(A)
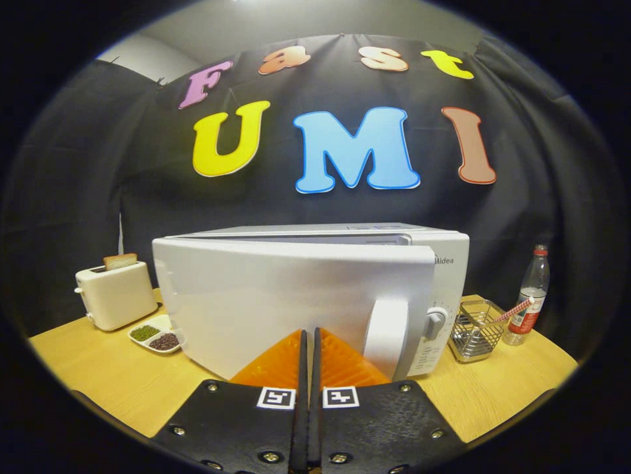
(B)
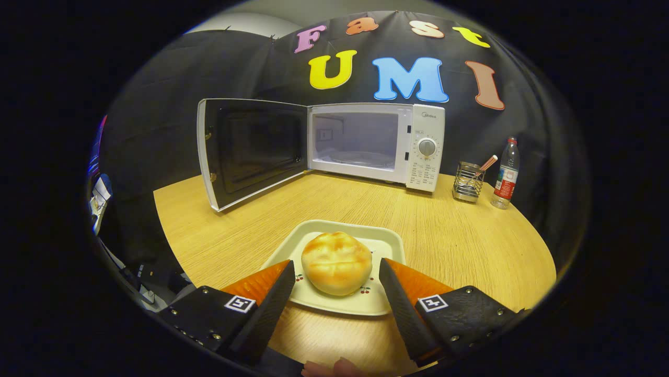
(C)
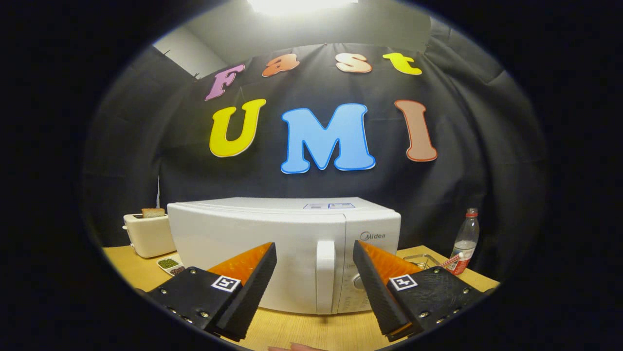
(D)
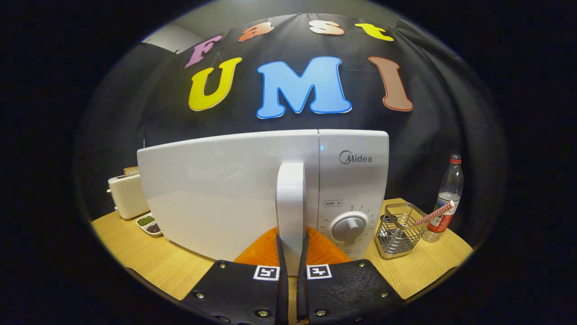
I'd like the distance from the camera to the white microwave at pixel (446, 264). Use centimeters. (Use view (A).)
19.3 cm
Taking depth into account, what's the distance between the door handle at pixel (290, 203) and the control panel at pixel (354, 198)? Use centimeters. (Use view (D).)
6.4 cm
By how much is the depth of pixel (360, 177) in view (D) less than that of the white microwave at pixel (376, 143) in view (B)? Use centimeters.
44.5 cm
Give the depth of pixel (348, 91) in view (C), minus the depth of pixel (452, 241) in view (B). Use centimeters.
30.5 cm
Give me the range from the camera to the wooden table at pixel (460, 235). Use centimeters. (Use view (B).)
24.4 cm
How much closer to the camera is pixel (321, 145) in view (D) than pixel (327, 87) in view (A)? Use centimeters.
40.6 cm
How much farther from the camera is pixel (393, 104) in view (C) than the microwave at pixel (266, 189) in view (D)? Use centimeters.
36.9 cm
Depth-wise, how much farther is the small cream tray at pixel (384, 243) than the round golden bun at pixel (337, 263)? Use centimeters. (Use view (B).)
9.2 cm
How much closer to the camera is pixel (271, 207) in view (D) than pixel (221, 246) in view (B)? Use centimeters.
7.2 cm
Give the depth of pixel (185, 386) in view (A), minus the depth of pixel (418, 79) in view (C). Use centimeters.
-29.8 cm
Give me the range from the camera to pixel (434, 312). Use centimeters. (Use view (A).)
19.4 cm
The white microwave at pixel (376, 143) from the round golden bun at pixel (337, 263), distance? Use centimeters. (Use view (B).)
52.8 cm
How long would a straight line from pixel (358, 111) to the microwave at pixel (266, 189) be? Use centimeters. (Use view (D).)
43.8 cm
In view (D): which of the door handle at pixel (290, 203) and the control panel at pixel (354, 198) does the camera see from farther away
The control panel
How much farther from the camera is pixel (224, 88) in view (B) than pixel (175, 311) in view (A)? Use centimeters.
44.3 cm
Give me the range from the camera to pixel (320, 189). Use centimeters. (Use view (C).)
52.3 cm
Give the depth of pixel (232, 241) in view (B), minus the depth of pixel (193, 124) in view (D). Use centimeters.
-30.3 cm
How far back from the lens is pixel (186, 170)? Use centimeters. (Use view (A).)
62.2 cm
